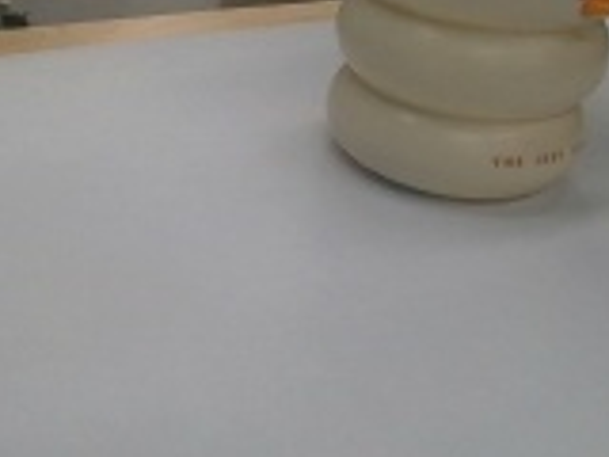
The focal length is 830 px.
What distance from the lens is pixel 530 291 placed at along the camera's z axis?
0.269 metres

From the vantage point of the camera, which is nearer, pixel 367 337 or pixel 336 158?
pixel 367 337

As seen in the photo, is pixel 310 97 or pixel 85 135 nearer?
pixel 85 135

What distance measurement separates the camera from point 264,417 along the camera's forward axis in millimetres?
207

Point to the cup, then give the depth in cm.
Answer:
(481,47), 28.3 cm

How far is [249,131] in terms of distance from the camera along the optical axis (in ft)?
1.147

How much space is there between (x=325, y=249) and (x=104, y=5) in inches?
53.04

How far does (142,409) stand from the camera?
0.205m

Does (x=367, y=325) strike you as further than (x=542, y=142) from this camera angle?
No

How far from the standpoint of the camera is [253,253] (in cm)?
27.1

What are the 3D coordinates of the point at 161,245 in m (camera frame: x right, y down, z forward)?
(-0.047, 0.006, 0.268)

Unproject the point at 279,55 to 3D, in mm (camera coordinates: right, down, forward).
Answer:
(-13, -89, 430)

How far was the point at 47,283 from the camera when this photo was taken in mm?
244

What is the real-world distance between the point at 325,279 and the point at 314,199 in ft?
0.164

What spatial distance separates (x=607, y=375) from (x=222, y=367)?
0.109 meters

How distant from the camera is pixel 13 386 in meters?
0.206

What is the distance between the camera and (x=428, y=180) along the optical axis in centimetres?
30.8

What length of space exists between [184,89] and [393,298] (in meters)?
0.171
